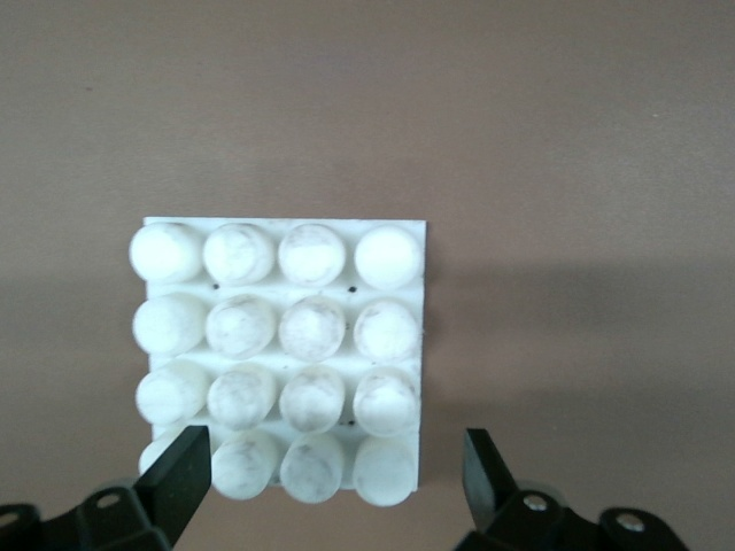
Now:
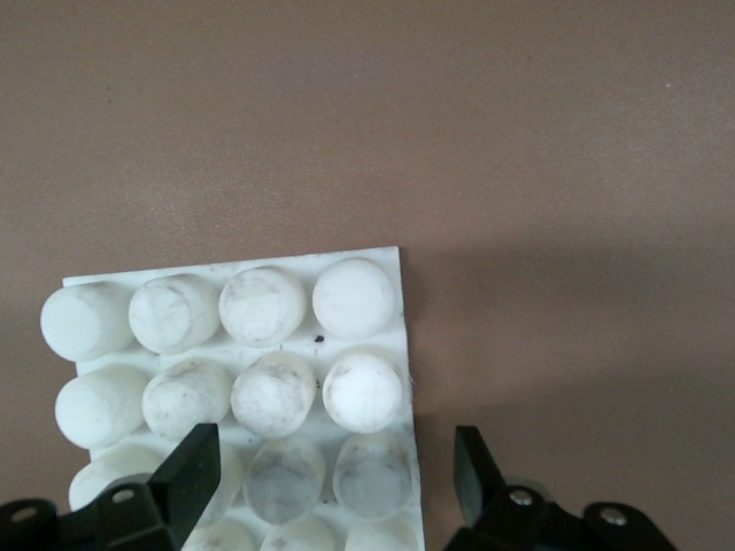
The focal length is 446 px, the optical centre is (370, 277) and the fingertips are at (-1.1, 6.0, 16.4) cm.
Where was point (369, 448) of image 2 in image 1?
[386, 377]
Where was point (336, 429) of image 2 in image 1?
[360, 362]
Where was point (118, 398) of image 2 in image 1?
[187, 318]
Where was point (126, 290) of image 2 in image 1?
[200, 232]
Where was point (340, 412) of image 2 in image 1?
[367, 345]
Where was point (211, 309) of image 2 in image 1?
[271, 253]
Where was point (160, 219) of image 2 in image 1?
[230, 177]
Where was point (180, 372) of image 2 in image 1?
[240, 301]
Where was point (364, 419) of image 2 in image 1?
[386, 353]
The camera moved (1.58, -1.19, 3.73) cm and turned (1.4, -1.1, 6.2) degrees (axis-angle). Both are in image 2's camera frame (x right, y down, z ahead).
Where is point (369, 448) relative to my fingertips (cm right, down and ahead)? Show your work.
In image 1: (386, 377)
Lens distortion: small
Corrected for the turn = (386, 377) rotated by (-1.4, 1.1, -6.2) degrees = (406, 386)
Parallax in y = 386 - 448 = -62 px
Pixels from centre = 386 - 277 = 109 px
Depth = (focal length * move down - pixels from centre * move ahead) / parallax = (446 * (-1.19) - 109 * 3.73) / (-62) = (-530.74 - 406.57) / (-62) = -937.31 / (-62) = 15.1 cm
Right of the camera = (x - centre x) * depth / focal length = (369 - 370) * 15.1 / 446 = 0.0 cm
Down from the camera = (y - centre y) * depth / focal length = (448 - 277) * 15.1 / 446 = 5.8 cm
From the fingertips = (right, down, depth) - fingertips = (0.0, 5.8, 15.1) - (-1.1, 6.0, 16.4) = (1.1, -0.2, -1.3) cm
Between the fingers? yes
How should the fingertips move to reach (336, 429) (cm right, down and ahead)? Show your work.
In image 1: (360, 362)
Lens distortion: small
Corrected for the turn = (360, 362) rotated by (-1.4, 1.1, -6.2) degrees = (378, 373)
Parallax in y = 373 - 429 = -56 px
Pixels from centre = 373 - 277 = 96 px
Depth = (focal length * move down - pixels from centre * move ahead) / parallax = (446 * (-1.19) - 96 * 3.73) / (-56) = (-530.74 - 358.08) / (-56) = -888.82 / (-56) = 15.9 cm
Right of the camera = (x - centre x) * depth / focal length = (336 - 370) * 15.9 / 446 = -1.2 cm
Down from the camera = (y - centre y) * depth / focal length = (429 - 277) * 15.9 / 446 = 5.4 cm
From the fingertips = (right, down, depth) - fingertips = (-1.2, 5.4, 15.9) - (-1.1, 6.0, 16.4) = (-0.1, -0.6, -0.5) cm
Between the fingers? yes
